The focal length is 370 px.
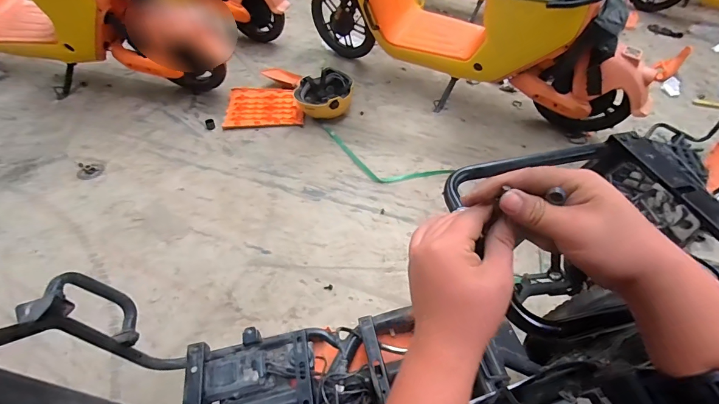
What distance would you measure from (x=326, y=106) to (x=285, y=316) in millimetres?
845

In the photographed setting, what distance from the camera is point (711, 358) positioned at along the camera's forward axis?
247 mm

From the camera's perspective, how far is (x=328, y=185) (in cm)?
132.8

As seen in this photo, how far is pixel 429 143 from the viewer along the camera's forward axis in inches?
59.65

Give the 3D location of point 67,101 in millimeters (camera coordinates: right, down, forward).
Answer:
(-1276, -440, 1614)

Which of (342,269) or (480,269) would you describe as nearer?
(480,269)

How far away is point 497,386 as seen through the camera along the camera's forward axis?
0.58 metres

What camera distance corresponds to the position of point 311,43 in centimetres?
214.0

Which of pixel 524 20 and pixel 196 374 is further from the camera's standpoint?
pixel 524 20

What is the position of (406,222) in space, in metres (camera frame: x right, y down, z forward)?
(0.154, 0.068, 1.222)

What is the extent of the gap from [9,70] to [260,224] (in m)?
1.58

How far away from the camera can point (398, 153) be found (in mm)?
1428

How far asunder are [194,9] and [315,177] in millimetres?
1095

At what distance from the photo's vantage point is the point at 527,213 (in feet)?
0.96

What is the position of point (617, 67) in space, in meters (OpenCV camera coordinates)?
(0.903, -0.471, 1.289)

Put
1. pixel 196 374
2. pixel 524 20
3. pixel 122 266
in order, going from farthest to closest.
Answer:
pixel 524 20, pixel 122 266, pixel 196 374

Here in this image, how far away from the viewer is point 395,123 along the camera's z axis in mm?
1505

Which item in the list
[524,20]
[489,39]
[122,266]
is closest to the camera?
[122,266]

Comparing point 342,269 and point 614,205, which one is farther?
point 342,269

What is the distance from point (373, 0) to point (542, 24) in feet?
2.23

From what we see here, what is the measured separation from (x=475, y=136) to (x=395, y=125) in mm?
356

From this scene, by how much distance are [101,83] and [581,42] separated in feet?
6.49

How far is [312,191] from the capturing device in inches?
50.29
